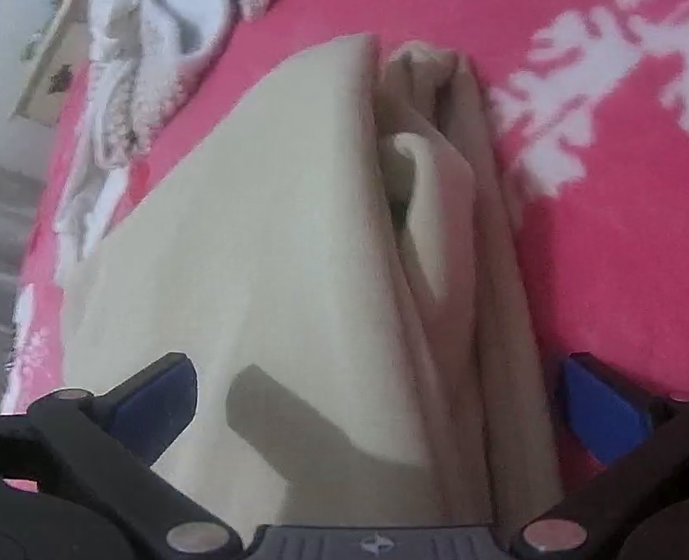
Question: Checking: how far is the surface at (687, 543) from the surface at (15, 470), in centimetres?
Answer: Roughly 8.6 cm.

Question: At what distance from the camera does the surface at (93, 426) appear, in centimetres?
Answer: Maybe 8.1 cm.

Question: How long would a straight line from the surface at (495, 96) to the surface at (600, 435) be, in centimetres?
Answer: 11.9 cm

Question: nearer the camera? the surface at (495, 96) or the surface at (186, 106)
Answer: The surface at (495, 96) is closest.

